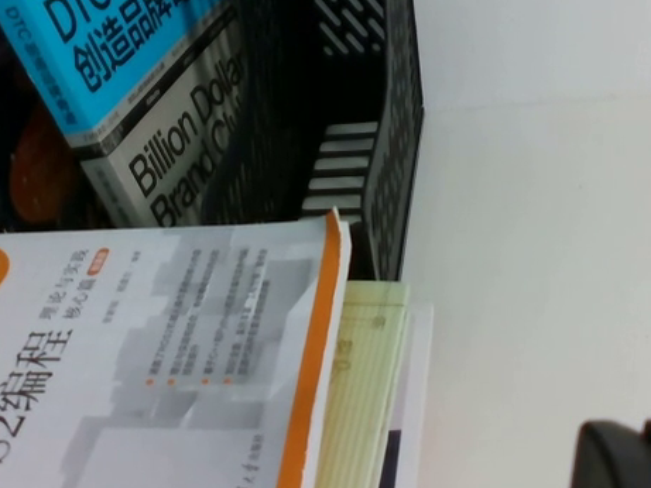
For this image, determine the depth of the spot at [228, 222].
1: 9.1 inches
2: 17.6 inches
Answer: 2: 17.6 inches
For this image, determine the depth of the spot at [326, 436].
1: 12.5 inches
2: 21.8 inches
Answer: 1: 12.5 inches
For this image, determine the depth of the spot at [589, 202].
1: 9.6 inches
2: 44.6 inches
3: 4.4 inches
4: 20.7 inches
Answer: 4: 20.7 inches
For this image, determine the depth of the spot at [253, 144].
1: 19.1 inches
2: 12.1 inches
3: 30.1 inches
4: 7.7 inches
Answer: 1: 19.1 inches
For this image, determine the depth of the spot at [81, 161].
1: 8.3 inches
2: 11.9 inches
3: 16.9 inches
4: 24.0 inches
Answer: 3: 16.9 inches
For this image, determine the depth of the spot at [113, 168].
1: 17.0 inches
2: 25.6 inches
Answer: 1: 17.0 inches
How far away does the spot at [239, 13] sit from the point where this was shot?
1: 18.7 inches
2: 39.8 inches
3: 8.7 inches
4: 84.8 inches
Answer: 1: 18.7 inches
